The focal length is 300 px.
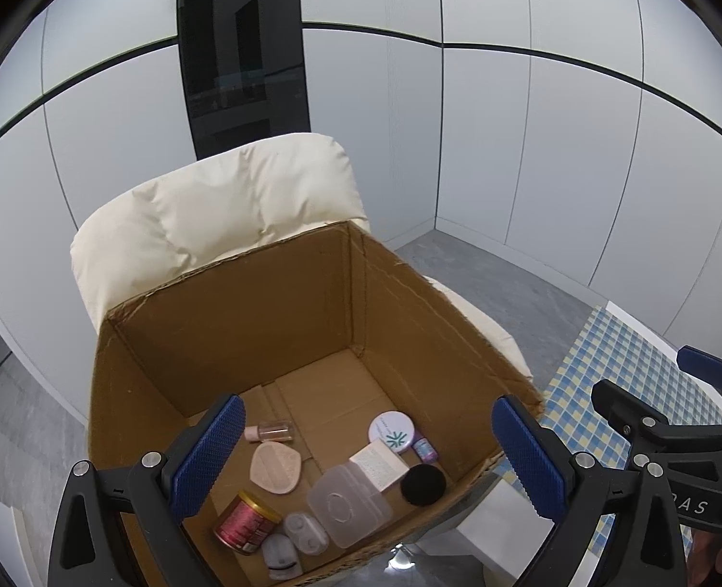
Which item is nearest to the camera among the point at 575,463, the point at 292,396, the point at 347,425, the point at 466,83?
the point at 575,463

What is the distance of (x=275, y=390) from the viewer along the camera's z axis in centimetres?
40.0

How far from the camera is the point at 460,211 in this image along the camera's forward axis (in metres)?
1.444

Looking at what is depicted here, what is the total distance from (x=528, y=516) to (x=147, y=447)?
0.401 meters

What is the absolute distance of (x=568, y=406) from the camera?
0.306 m

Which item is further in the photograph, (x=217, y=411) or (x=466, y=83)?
(x=466, y=83)

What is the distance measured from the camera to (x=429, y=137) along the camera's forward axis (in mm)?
1249

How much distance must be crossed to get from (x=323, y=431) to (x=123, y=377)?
0.253 m

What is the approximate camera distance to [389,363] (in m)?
0.378

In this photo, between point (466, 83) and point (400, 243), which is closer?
point (466, 83)

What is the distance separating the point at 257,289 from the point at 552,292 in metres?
1.313

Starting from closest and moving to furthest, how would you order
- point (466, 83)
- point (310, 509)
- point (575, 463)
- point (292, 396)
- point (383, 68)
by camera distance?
1. point (575, 463)
2. point (310, 509)
3. point (292, 396)
4. point (383, 68)
5. point (466, 83)

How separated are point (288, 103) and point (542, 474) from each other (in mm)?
963

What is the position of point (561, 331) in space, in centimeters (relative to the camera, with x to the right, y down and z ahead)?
(81.1, 14.1, 99.1)

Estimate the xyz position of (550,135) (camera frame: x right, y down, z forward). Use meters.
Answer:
(0.758, -0.657, 0.889)

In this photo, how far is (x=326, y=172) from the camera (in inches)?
18.30

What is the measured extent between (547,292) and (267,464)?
1330 mm

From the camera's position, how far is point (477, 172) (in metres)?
1.253

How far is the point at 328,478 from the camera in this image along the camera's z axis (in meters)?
0.256

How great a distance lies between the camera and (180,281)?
257mm

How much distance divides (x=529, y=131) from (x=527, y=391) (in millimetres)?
1234

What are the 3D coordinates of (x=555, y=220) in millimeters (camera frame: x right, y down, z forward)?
(842, -334, 1059)

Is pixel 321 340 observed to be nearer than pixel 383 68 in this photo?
Yes
